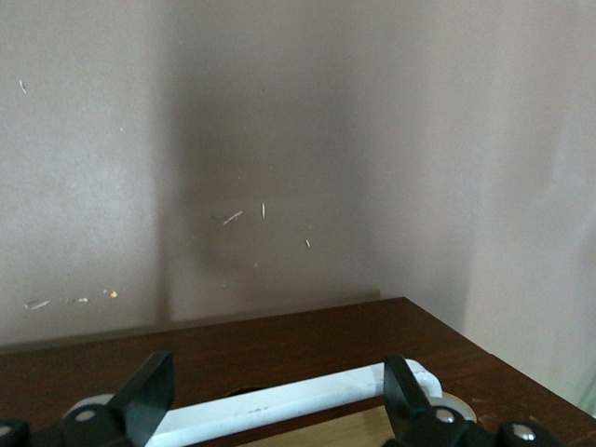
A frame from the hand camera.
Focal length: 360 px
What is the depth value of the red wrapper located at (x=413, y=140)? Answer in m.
Red wrapper not visible
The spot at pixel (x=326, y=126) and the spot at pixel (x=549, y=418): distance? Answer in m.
0.231
